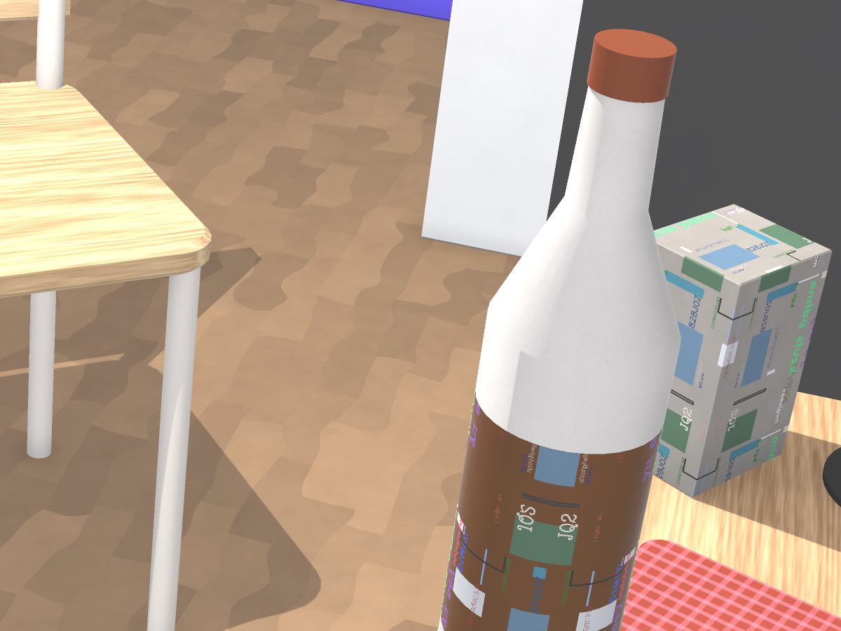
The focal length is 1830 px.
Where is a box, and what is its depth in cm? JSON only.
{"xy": [734, 341], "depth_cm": 92.1}
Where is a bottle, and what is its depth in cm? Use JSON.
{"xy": [573, 379], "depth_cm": 68.0}
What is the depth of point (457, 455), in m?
2.25
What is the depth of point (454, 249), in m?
2.78
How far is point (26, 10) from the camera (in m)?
1.89
